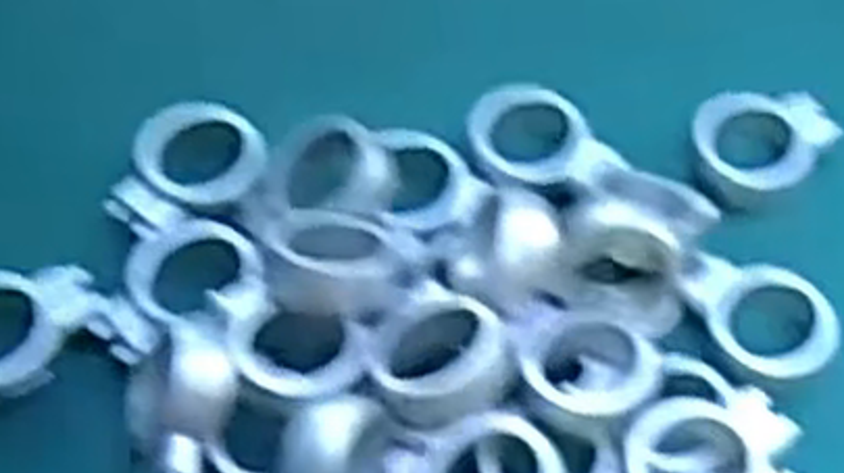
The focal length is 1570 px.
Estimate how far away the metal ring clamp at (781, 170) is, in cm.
35.1
